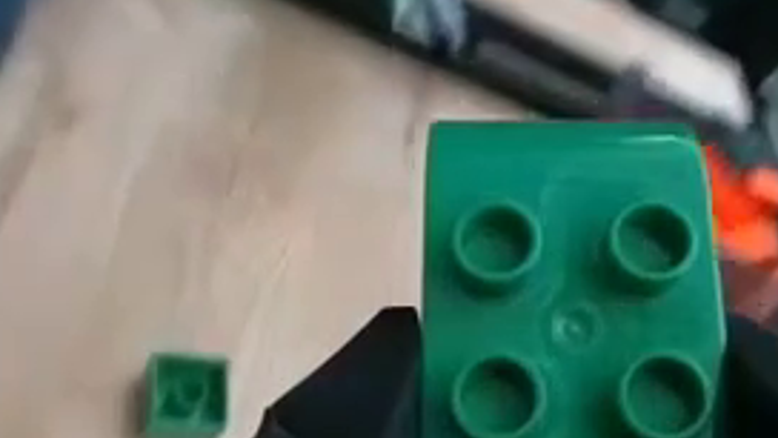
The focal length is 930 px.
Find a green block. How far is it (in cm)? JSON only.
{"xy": [187, 382], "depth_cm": 39.8}
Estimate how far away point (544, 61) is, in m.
0.69
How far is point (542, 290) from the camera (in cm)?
9.8
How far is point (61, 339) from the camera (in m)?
0.39
